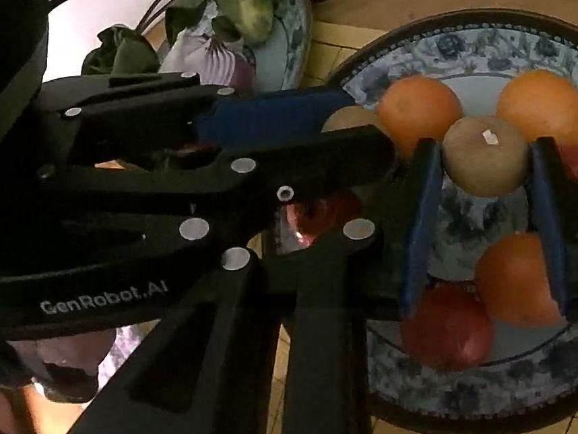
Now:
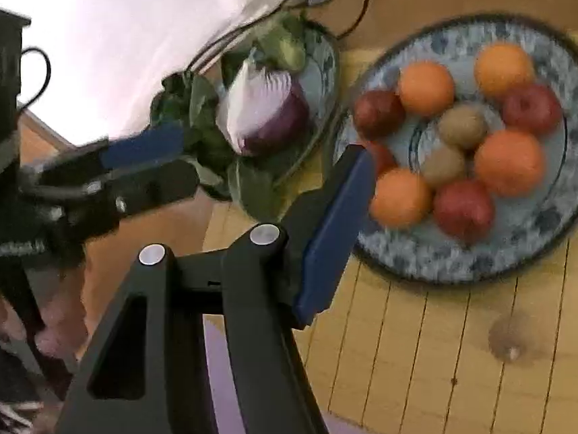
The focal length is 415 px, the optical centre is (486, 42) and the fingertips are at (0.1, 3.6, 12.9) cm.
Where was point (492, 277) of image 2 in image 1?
[474, 422]
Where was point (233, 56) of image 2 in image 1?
[182, 12]
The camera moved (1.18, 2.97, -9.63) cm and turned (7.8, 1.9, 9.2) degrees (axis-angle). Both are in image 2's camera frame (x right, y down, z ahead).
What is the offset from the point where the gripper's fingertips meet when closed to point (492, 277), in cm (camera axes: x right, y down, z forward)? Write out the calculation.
Same point in image 1: (474, 422)
Lens distortion: too large to triangulate
Depth by eye ~ 17.3 cm
Right of the camera ~ 0.2 cm
Down from the camera ~ 11.1 cm
From the fingertips = (right, down, depth) - fingertips = (0.2, 11.1, 17.3) - (0.1, 3.6, 12.9) = (0.1, 7.5, 4.4) cm
Between the fingers? no
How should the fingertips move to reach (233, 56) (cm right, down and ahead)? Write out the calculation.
Same point in image 1: (182, 12)
Lens distortion: too large to triangulate
Depth by eye ~ 29.2 cm
Right of the camera ~ -20.6 cm
Down from the camera ~ 1.1 cm
From the fingertips = (right, down, depth) - fingertips = (-20.6, 1.1, 29.2) - (0.1, 3.6, 12.9) = (-20.7, -2.5, 16.3) cm
Between the fingers? no
